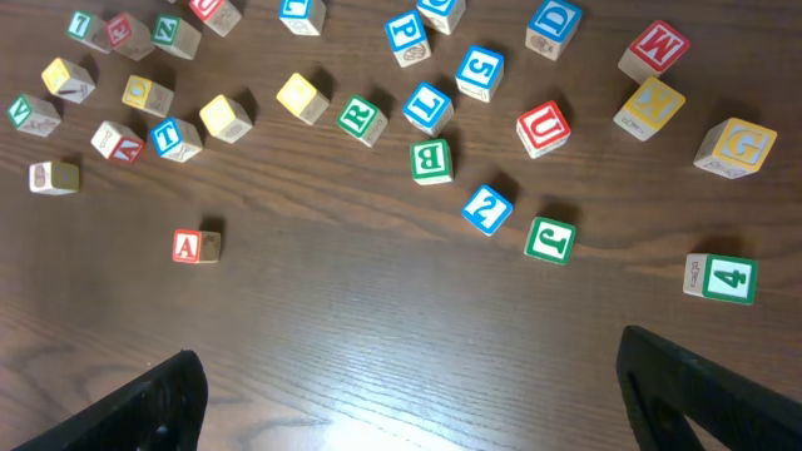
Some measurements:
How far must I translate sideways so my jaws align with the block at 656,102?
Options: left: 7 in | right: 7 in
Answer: right: 7 in
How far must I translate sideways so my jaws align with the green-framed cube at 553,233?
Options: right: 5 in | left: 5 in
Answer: right: 5 in
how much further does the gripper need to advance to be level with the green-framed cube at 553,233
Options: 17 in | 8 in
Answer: 8 in
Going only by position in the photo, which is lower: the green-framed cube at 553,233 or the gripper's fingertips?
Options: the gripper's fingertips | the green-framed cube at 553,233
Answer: the gripper's fingertips
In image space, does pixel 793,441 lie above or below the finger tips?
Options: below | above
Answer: below
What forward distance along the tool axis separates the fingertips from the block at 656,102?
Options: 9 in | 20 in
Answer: 9 in
